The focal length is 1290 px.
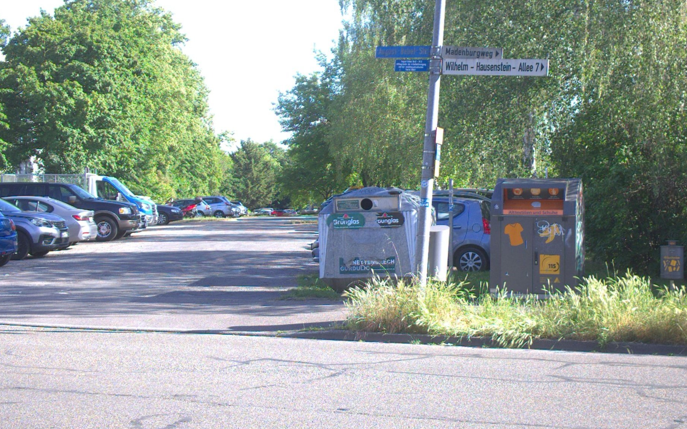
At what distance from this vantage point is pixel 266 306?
18.6m

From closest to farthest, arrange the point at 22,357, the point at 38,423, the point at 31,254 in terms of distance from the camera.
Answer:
the point at 38,423
the point at 22,357
the point at 31,254

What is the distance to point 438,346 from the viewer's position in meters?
14.9

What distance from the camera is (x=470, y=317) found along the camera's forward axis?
51.6 feet

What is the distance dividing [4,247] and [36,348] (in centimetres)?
1257

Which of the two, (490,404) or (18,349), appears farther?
(18,349)

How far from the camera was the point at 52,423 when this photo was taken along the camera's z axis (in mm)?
8963

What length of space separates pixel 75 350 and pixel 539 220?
728 cm

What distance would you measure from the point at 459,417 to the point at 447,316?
19.5ft

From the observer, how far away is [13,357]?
1319 cm

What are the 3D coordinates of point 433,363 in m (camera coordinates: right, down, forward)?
(0.91, 1.50, 13.09)

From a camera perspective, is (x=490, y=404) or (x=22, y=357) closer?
(x=490, y=404)

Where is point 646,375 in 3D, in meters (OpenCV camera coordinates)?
(2.87, 1.51, 12.25)

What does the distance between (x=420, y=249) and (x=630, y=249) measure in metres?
5.55

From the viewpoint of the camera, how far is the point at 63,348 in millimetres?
14207

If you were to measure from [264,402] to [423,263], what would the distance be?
9.28 m

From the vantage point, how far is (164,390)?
10.6 metres

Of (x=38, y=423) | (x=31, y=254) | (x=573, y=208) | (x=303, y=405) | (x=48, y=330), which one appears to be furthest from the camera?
(x=31, y=254)

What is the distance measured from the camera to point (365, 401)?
1018 cm

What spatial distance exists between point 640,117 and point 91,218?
1655cm

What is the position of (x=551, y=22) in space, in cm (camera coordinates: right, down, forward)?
(416, -382, 2586)

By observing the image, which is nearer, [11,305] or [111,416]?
[111,416]

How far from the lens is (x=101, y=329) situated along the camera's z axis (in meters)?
17.0
